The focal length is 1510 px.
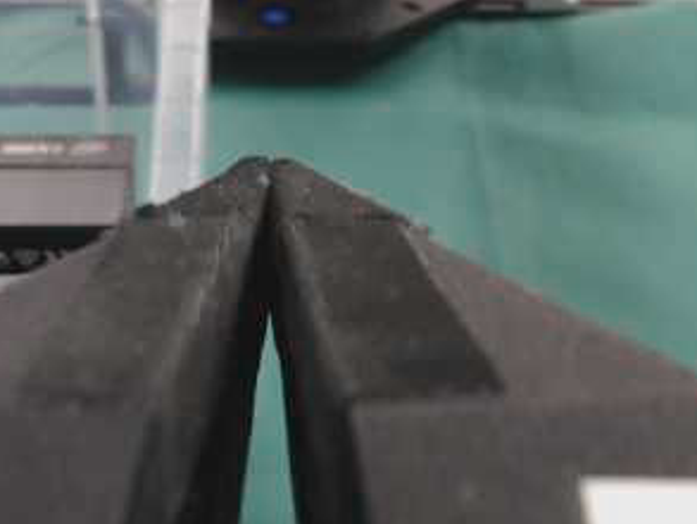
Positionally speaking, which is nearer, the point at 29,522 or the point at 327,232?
the point at 29,522

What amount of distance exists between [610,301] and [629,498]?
0.528 m

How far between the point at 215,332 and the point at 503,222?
1.690 ft

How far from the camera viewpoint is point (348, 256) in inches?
4.96

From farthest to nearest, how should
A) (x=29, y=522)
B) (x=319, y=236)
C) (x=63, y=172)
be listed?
(x=63, y=172)
(x=319, y=236)
(x=29, y=522)

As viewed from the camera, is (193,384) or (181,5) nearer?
(193,384)

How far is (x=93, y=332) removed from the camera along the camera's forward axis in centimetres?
10.6

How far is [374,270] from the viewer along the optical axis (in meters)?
0.122

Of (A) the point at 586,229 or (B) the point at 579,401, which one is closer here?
(B) the point at 579,401

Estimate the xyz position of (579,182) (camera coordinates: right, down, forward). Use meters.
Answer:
(0.099, -0.035, 0.659)

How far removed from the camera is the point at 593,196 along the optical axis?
2.141 ft

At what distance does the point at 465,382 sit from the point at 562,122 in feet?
1.997

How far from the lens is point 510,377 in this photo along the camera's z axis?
9.8 centimetres

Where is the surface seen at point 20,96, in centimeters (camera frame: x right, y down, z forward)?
(-12.4, -6.2, 56.3)

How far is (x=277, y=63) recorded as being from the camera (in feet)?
2.330

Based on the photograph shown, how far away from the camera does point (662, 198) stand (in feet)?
2.162

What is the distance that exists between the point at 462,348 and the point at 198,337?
0.062ft

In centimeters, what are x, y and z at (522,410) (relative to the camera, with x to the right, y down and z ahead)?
(1.0, 0.9, 9.1)

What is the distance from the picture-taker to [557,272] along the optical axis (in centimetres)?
61.0

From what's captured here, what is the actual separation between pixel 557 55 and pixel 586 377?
655 mm

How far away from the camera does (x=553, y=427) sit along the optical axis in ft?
0.292

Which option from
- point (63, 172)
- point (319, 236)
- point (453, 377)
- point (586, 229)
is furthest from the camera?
point (586, 229)

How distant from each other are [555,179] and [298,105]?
122 millimetres
